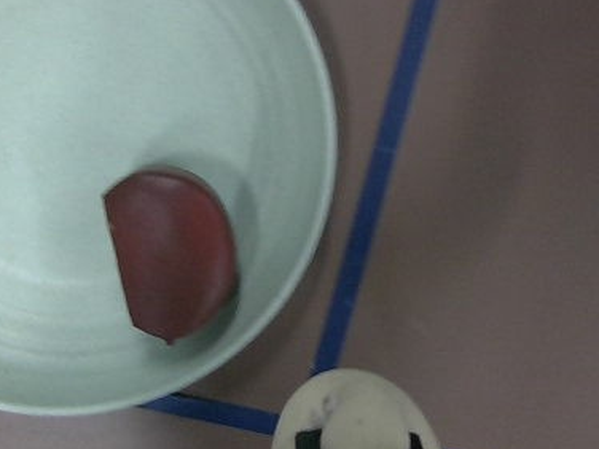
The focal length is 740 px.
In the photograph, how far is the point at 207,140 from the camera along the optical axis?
0.286 m

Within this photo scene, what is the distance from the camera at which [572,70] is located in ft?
0.959

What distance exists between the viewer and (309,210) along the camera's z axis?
27.3 centimetres

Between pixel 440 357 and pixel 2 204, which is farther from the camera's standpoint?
pixel 440 357

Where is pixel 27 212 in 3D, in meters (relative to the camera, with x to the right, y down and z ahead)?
(-0.106, -0.005, 0.287)

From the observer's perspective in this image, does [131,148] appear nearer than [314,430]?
No

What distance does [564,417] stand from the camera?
0.314 meters

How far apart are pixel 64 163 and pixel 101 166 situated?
14 mm

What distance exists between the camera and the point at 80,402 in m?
0.278

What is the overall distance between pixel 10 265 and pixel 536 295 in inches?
8.34

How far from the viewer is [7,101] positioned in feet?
0.920

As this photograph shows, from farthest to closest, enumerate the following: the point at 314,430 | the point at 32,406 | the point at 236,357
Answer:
the point at 236,357
the point at 32,406
the point at 314,430

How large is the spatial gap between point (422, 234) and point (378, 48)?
77 millimetres

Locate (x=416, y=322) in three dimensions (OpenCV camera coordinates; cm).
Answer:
(4.8, 4.0, 30.4)

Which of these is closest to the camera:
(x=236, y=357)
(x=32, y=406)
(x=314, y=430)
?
(x=314, y=430)

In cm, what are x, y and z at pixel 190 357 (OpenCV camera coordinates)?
(-4.2, 5.1, 28.2)

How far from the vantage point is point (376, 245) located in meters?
0.299

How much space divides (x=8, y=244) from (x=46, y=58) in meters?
0.074

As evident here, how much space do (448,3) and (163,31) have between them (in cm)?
11.1

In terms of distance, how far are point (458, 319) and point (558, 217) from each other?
0.192ft

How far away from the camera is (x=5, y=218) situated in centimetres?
28.7

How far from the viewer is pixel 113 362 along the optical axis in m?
0.288

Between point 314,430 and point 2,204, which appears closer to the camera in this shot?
point 314,430
